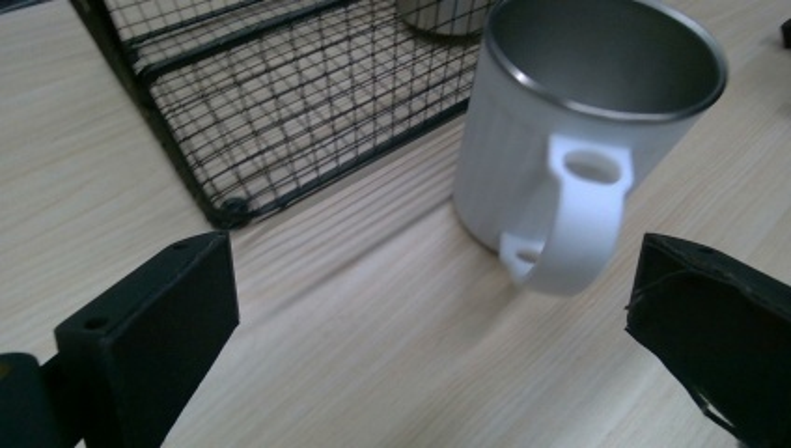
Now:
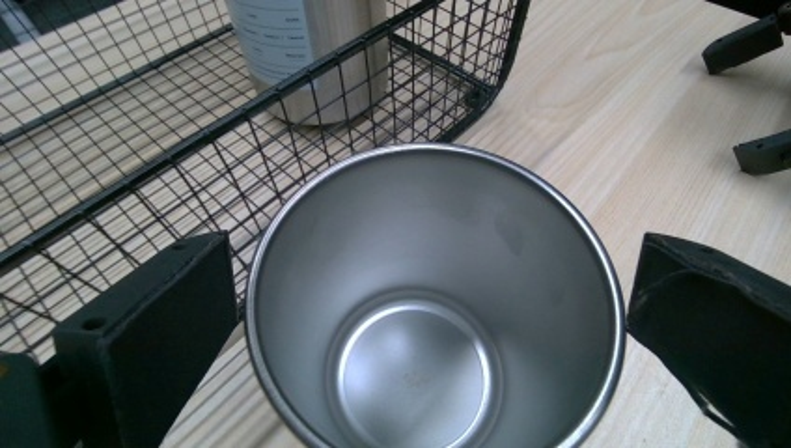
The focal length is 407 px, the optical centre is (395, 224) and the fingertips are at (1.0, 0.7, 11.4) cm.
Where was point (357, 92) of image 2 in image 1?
[480, 13]
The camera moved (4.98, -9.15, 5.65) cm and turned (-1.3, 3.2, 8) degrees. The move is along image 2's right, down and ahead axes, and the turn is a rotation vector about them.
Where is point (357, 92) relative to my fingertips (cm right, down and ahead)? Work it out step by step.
In image 1: (480, 13)
Lens distortion: small
With the camera's turn undone = (480, 13) rotated by (1.3, -3.2, -8) degrees = (427, -5)
Disparity in y = -5 - 92 = -97 px
Pixels from centre = -5 - 224 = -229 px
Depth = (focal length * move down - pixels from centre * move ahead) / disparity = (407 * (-9.15) - (-229) * 5.65) / (-97) = (-3724.05 - (-1293.85)) / (-97) = -2430.2 / (-97) = 25.1 cm
Right of the camera = (x - centre x) * depth / focal length = (357 - 395) * 25.1 / 407 = -2.3 cm
Down from the camera = (y - centre y) * depth / focal length = (92 - 224) * 25.1 / 407 = -8.1 cm
From the fingertips = (right, down, depth) - fingertips = (-2.3, -8.1, 25.1) - (1.0, 0.7, 11.4) = (-3.3, -8.8, 13.7) cm
Between the fingers? no
